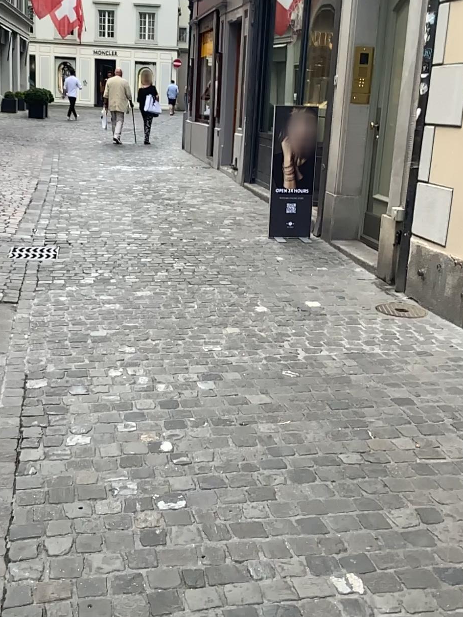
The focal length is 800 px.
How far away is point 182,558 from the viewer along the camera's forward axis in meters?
2.42

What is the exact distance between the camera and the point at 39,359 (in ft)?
13.1

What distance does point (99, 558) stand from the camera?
2395mm

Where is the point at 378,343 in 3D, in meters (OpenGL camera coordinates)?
(0.81, -0.19, -4.46)

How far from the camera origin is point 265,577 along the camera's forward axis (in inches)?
92.6

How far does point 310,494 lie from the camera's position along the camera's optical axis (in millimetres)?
2847

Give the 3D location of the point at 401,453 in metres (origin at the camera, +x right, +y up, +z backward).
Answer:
(0.67, -0.57, -3.20)

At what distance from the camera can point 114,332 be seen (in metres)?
4.42

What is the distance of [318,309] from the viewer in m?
4.98

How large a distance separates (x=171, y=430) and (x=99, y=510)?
684 millimetres

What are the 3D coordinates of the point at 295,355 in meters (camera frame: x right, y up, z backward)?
(0.34, -0.24, -4.23)

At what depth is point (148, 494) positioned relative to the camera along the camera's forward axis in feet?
9.18

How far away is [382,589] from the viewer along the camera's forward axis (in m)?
2.33
